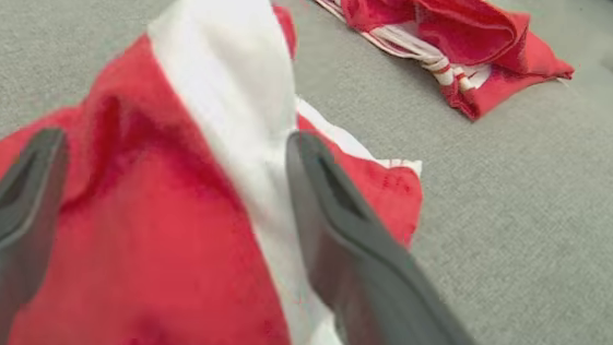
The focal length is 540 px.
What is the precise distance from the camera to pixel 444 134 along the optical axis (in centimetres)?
35.5

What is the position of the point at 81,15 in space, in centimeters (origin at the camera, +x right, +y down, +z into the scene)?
(-13.4, -9.5, 29.7)

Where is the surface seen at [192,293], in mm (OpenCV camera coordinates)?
(-20, 21, 95)

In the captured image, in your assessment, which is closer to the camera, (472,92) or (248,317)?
(248,317)

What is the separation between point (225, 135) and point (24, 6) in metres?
0.258

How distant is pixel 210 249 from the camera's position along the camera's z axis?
94 mm

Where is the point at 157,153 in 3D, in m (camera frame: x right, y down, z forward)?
(-0.027, -0.003, 0.097)

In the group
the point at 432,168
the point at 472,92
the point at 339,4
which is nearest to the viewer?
the point at 432,168

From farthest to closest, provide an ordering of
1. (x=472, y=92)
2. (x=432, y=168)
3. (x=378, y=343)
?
1. (x=472, y=92)
2. (x=432, y=168)
3. (x=378, y=343)

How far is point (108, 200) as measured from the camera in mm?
99

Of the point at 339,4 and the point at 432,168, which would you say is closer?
the point at 432,168

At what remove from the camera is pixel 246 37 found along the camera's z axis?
10.2cm

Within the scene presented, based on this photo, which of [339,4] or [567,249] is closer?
[567,249]

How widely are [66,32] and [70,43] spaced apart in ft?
0.042

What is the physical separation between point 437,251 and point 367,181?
0.163 feet

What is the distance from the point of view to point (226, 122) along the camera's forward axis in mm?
98

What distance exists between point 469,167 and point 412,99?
0.194 ft

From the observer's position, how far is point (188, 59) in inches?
3.82

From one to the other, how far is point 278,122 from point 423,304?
0.044 meters

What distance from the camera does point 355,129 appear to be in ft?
1.037

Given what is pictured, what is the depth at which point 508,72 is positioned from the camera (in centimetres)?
45.1

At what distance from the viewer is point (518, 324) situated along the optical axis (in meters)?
0.266

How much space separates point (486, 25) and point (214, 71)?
32.4cm
